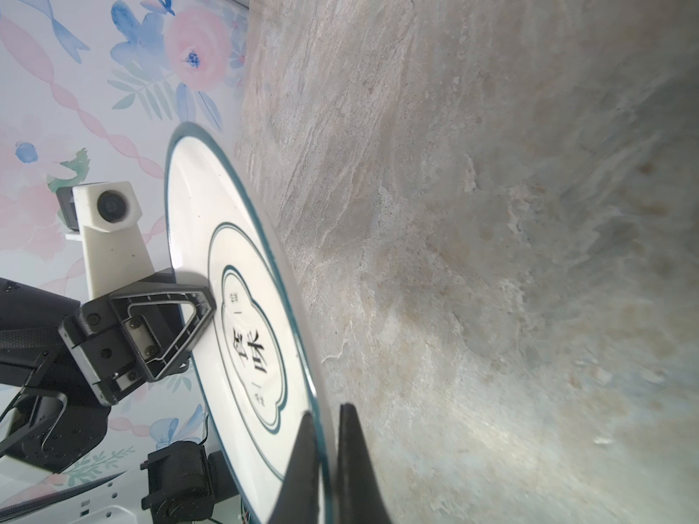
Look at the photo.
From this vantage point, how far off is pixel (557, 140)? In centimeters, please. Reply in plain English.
The distance between the lens and pixel (557, 140) is 16.8 cm.
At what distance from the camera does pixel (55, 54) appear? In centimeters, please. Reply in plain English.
In camera coordinates, pixel (55, 54) has a depth of 44.5 cm.
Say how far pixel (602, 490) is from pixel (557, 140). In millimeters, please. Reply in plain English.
The straight-line distance between pixel (602, 490) and pixel (557, 140) is 162 mm.
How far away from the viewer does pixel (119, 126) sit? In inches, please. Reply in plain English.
In this image, the depth of pixel (119, 126) is roughly 20.3 in.
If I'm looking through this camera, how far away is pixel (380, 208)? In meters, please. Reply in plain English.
Relative to the camera, pixel (380, 208) sits at a depth of 0.267 m.
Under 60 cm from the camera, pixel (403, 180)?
yes
